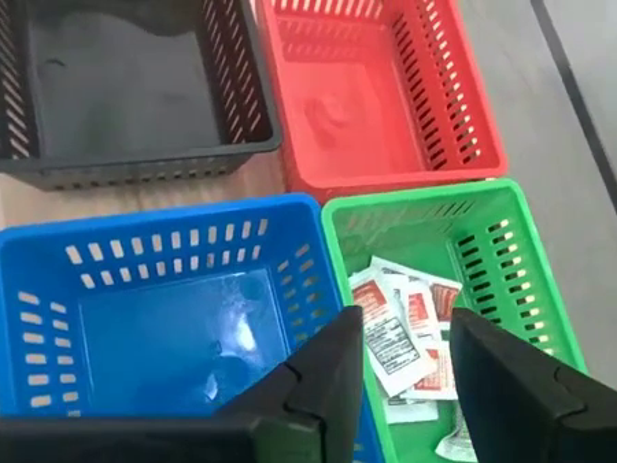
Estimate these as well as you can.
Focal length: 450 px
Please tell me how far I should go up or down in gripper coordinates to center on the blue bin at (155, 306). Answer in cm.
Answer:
down: 4.0 cm
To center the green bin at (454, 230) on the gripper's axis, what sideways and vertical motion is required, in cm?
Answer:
right: 4.2 cm and down: 2.7 cm
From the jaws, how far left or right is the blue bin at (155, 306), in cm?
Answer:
left: 10.5 cm
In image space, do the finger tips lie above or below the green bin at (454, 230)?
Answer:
below
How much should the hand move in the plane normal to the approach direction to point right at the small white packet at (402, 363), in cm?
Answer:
right: 0.8 cm and down: 7.4 cm
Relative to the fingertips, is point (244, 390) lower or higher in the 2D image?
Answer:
lower
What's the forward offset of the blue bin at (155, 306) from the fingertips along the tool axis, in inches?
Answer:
3.3 in
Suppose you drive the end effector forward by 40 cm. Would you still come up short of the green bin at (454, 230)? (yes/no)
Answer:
no
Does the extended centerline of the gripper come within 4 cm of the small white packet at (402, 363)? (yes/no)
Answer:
no
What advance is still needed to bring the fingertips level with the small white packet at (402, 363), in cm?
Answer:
8.9 cm
